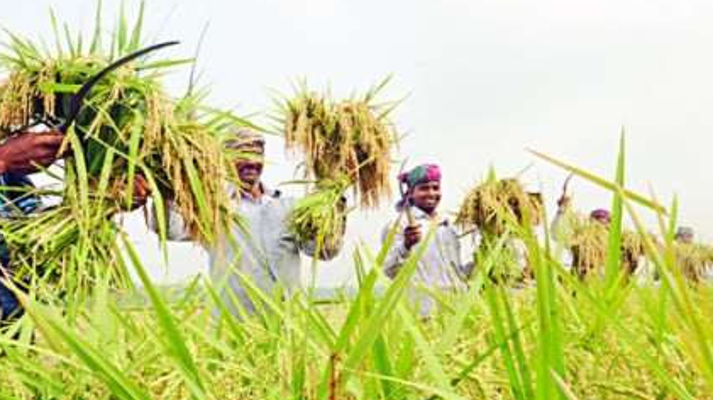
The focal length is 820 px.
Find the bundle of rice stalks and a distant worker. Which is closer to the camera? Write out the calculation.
Bundle of rice stalks: pixel (105, 151), depth ≈ 170.8 cm
Distant worker: pixel (253, 236), depth ≈ 335.4 cm
Comparison: 170.8 < 335.4
Closer to the camera: bundle of rice stalks
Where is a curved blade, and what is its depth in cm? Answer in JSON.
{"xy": [102, 75], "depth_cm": 159.3}
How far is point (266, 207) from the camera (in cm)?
385.1
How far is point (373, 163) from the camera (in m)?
3.333
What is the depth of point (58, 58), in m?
1.732
